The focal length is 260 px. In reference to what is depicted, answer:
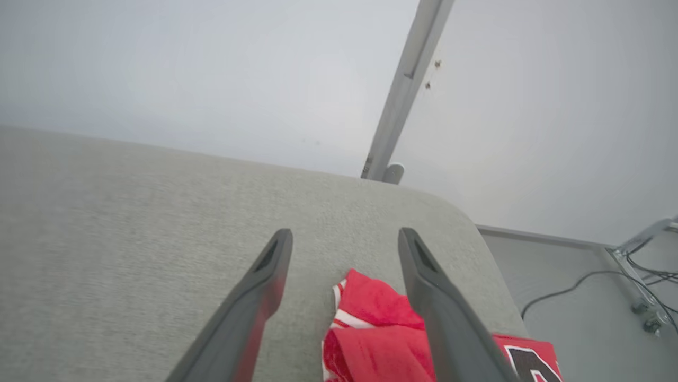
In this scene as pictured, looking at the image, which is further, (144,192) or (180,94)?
(180,94)

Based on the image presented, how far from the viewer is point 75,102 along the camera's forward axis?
43.5 centimetres

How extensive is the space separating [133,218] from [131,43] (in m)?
0.311

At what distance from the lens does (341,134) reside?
0.537m

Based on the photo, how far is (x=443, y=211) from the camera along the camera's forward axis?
1.304ft

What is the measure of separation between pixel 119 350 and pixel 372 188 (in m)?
0.322

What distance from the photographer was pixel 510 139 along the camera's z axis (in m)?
0.616

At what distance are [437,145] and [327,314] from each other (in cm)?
50.0

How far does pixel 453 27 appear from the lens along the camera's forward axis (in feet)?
1.465

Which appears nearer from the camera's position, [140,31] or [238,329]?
[238,329]

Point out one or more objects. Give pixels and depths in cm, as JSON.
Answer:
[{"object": "metal post", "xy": [408, 80], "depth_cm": 51.2}]

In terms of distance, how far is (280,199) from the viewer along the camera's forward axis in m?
0.326

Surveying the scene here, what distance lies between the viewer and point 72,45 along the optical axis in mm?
379

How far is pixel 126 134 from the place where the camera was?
487mm

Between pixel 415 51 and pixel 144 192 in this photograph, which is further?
pixel 415 51

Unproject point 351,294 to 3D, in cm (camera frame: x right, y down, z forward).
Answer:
(1.2, 9.3, 23.0)

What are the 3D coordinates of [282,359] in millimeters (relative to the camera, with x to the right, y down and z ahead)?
(-43, 131, 199)

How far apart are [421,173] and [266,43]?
45.3cm
